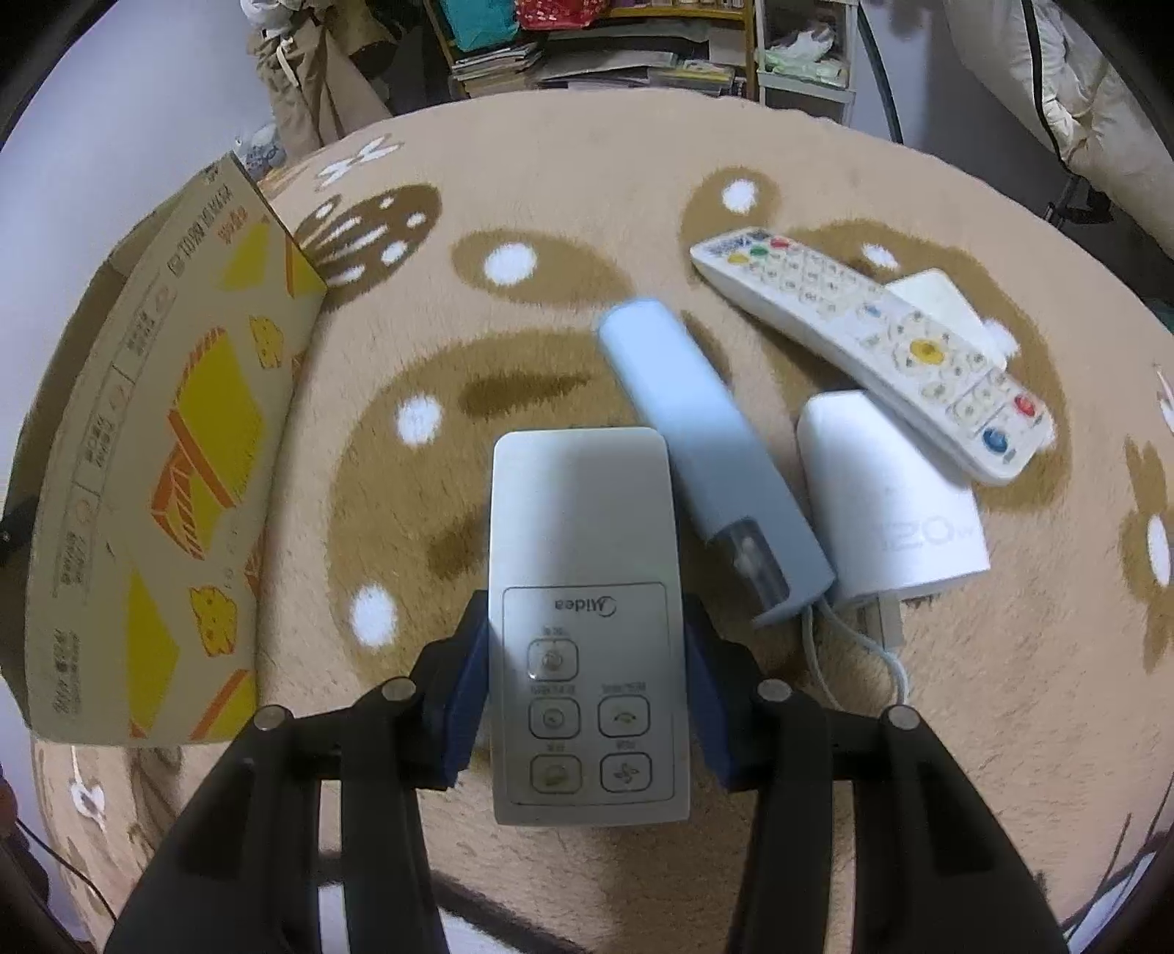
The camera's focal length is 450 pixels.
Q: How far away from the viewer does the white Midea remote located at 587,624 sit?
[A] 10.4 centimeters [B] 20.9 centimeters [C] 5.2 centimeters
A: [A]
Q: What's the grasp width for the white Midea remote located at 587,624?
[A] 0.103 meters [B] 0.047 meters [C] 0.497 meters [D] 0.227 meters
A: [B]
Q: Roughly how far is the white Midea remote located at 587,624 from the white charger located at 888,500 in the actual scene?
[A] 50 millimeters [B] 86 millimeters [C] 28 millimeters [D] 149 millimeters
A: [B]
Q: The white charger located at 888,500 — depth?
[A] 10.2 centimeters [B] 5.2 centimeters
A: [A]
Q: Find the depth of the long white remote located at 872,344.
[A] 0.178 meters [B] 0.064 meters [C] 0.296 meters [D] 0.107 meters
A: [D]
